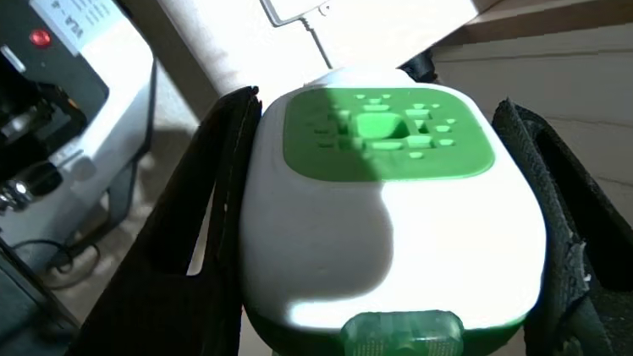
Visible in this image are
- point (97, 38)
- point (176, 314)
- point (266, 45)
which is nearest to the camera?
point (176, 314)

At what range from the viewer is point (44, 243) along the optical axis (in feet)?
2.958

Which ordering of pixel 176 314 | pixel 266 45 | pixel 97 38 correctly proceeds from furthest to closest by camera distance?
pixel 97 38, pixel 266 45, pixel 176 314

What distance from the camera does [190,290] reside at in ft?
0.246

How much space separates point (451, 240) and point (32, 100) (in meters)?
0.909

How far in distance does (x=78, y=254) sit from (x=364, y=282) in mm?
977

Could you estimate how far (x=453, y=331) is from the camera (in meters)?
0.075

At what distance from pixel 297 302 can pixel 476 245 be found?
26 millimetres

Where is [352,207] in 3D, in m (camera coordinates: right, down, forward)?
(0.005, 0.004, 0.078)

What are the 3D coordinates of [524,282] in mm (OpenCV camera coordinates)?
(30, 15, 78)

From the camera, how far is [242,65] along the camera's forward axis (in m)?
0.400

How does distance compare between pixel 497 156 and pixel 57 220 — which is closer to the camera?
pixel 497 156

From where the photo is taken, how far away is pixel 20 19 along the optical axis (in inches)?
32.65

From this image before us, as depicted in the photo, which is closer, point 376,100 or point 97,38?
point 376,100

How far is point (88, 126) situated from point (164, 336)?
2.906 feet

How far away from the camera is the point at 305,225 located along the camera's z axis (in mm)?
78

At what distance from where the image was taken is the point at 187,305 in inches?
2.87

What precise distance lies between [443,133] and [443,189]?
0.013 m

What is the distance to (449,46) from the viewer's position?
44.6 cm

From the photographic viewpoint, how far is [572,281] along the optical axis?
77mm

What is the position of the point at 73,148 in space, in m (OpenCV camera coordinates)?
(-0.391, -0.049, 0.888)

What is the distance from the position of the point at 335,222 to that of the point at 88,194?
2.987ft

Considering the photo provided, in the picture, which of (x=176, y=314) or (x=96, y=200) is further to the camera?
(x=96, y=200)
